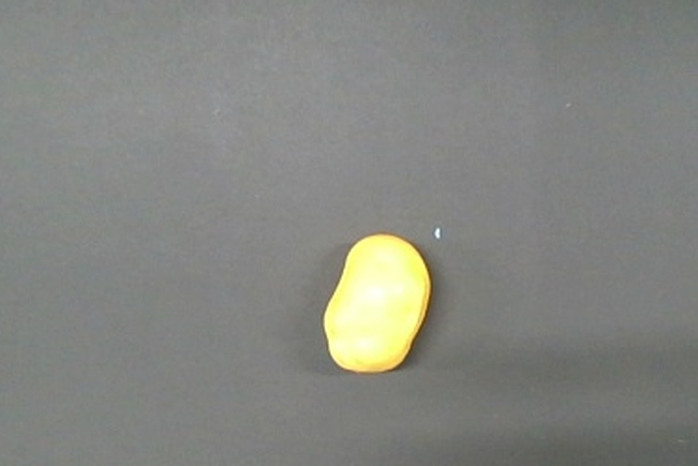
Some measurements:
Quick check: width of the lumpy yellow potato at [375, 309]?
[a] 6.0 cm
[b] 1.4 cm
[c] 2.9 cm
[a]
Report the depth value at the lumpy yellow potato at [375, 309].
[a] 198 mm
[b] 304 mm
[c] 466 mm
[c]
